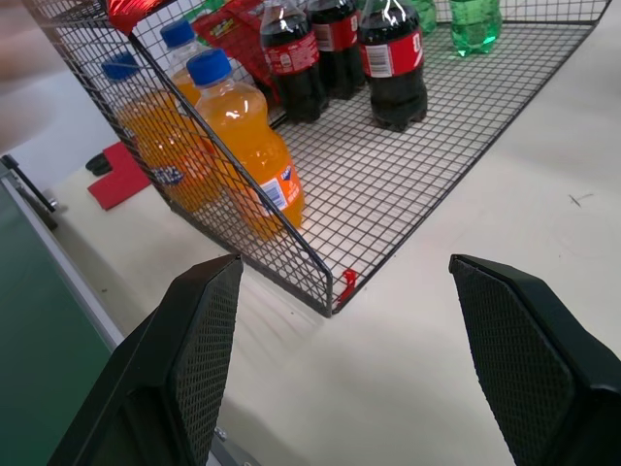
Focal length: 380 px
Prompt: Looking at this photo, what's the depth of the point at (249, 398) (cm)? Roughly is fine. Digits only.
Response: 25

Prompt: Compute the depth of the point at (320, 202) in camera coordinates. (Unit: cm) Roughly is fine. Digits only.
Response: 37

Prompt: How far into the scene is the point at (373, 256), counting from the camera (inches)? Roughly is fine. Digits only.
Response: 12

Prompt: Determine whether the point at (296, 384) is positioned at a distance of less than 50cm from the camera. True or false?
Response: True

